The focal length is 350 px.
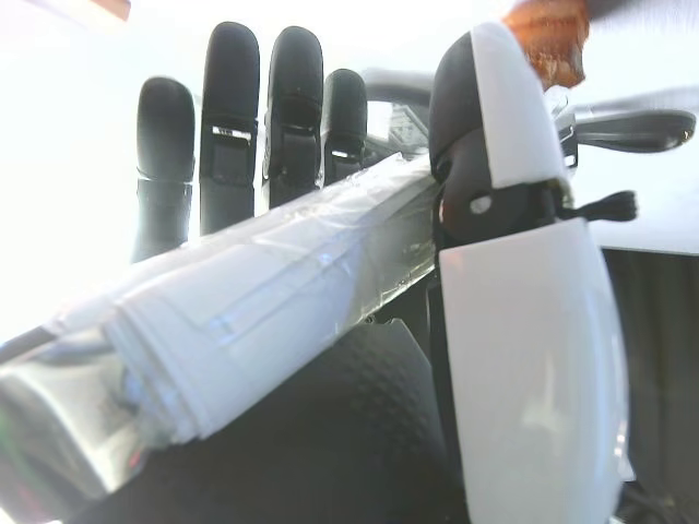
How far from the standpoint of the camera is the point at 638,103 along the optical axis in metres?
0.215

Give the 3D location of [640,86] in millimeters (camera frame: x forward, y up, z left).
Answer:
(201, 120, -178)

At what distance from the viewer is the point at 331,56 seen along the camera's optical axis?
24.6 cm

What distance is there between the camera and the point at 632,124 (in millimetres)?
209

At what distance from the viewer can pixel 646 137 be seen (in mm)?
208

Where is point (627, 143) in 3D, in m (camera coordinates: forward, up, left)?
(0.217, 0.090, -0.180)

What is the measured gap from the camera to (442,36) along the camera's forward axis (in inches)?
7.99

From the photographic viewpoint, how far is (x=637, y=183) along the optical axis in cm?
32.3

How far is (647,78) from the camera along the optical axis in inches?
7.64

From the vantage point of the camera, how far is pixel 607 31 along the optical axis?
17.1cm

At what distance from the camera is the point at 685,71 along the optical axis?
0.181 meters

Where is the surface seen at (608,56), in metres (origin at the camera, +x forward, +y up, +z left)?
(0.186, 0.128, -0.146)
